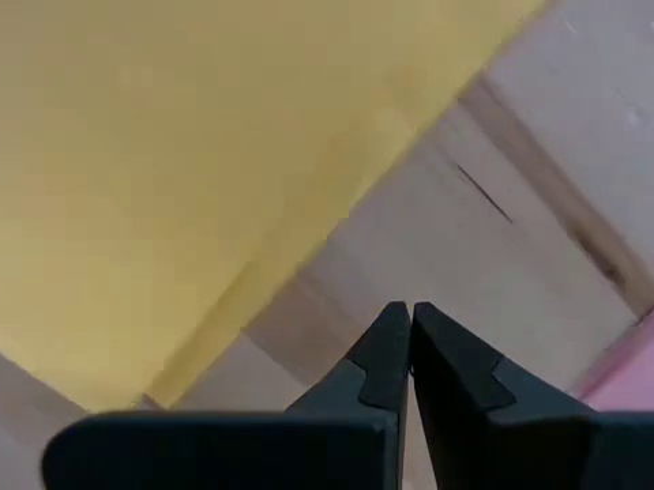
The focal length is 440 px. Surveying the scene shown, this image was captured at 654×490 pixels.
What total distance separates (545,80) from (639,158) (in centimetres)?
3.3

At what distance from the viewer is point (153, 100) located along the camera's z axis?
0.125m

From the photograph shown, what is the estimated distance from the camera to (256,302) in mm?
136

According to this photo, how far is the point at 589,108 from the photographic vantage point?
10.8 cm

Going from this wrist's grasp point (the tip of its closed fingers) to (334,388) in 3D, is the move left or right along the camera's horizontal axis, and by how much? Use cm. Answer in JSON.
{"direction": "left", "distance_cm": 2.0}

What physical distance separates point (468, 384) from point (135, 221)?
108 millimetres

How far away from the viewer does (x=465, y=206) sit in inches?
4.70

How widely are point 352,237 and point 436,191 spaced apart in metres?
0.027

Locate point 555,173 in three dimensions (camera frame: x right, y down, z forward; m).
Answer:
(0.062, -0.019, 0.113)

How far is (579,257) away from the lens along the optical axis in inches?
4.66

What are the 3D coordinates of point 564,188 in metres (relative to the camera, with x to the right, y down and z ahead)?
(0.065, -0.015, 0.114)

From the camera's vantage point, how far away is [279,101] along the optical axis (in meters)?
0.120

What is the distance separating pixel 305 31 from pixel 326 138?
2.7cm

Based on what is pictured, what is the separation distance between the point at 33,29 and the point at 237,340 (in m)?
0.102

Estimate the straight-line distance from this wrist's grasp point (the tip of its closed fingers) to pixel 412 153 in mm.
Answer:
45

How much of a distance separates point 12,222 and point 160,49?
0.070 m

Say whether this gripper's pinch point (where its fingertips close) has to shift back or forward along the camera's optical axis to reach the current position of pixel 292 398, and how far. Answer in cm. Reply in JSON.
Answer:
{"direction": "forward", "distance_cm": 3.6}

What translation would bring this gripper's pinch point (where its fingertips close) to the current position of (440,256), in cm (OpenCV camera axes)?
(1.1, -1.6, 1.7)

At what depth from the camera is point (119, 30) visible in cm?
12.2

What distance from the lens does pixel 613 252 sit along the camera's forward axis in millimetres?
116

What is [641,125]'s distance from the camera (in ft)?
0.351

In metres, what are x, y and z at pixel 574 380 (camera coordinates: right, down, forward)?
(0.076, 0.042, 0.128)
